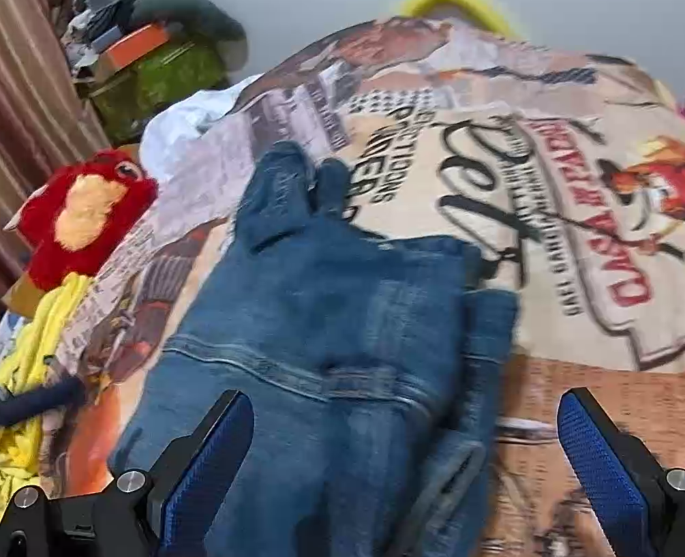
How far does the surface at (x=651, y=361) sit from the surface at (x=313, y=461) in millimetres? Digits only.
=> 236
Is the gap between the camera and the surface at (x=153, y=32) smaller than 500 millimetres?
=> no
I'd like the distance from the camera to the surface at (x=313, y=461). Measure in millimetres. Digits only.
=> 187
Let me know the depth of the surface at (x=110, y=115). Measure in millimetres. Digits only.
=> 1500
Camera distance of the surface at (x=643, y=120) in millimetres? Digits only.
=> 392
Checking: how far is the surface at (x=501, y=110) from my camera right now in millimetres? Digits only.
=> 443
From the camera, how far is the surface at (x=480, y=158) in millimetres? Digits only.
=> 358
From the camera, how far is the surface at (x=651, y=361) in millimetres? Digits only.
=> 231
